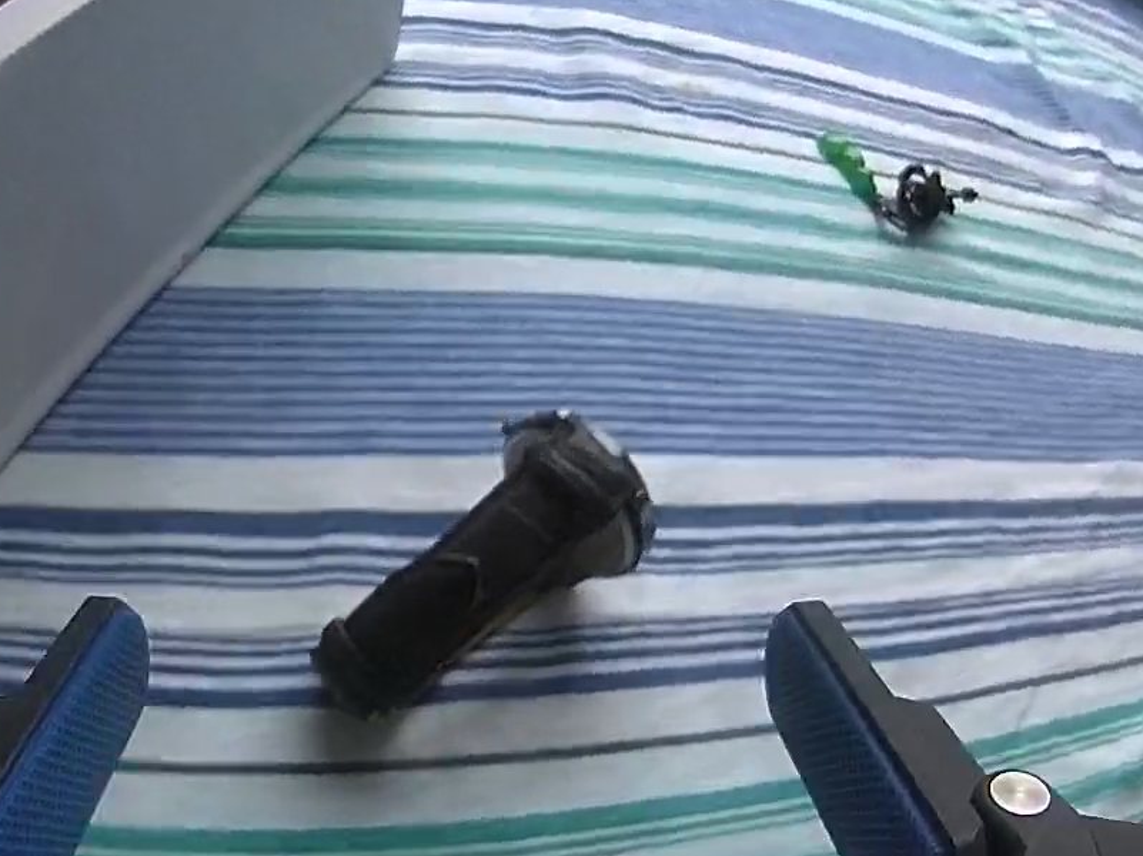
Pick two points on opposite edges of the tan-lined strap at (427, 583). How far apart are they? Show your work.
Actual size ≈ 7.2 cm
Edges: (315, 652), (631, 459)
Size in pixels = √((631 - 315)² + (652 - 459)²) = 370 px
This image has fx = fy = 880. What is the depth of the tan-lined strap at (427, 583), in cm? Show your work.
Depth = focal length × actual size / size in pixels = 880 × 7.2 / 370 = 17.1 cm
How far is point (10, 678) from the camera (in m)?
0.17
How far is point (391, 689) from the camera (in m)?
0.16
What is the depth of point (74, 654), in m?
0.10
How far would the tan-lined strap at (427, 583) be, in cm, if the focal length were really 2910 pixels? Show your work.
Depth = focal length × actual size / size in pixels = 2910 × 7.2 / 370 = 56.6 cm
